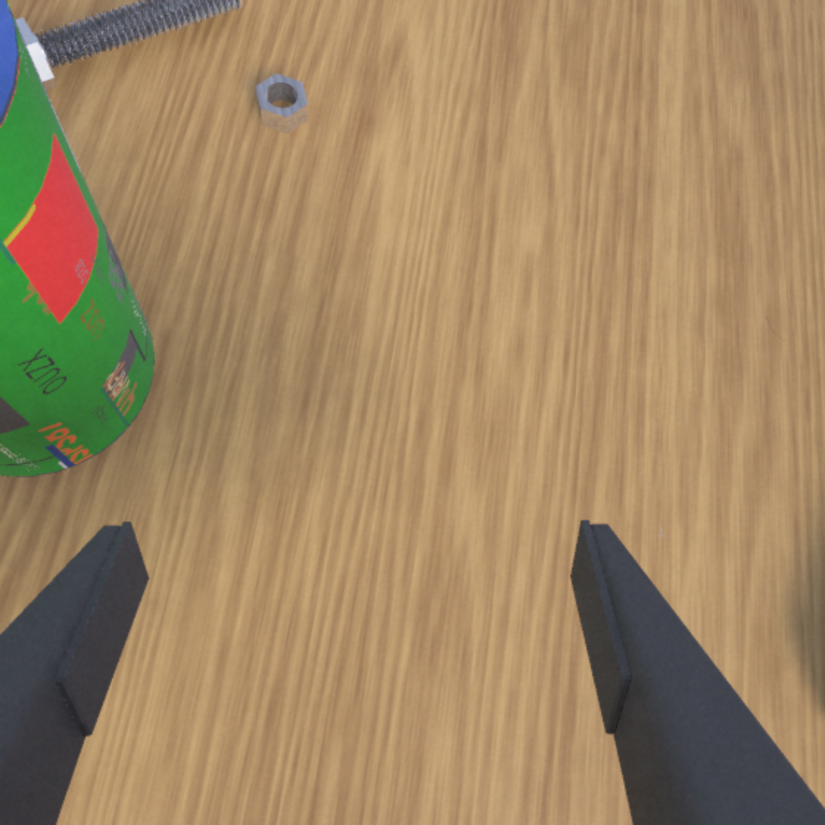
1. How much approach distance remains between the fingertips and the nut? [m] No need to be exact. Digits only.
0.17
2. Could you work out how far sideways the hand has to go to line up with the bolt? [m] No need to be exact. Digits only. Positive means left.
0.09
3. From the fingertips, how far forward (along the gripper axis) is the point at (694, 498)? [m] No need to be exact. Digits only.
0.07
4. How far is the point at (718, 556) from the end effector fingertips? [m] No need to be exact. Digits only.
0.14
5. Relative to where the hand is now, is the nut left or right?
left
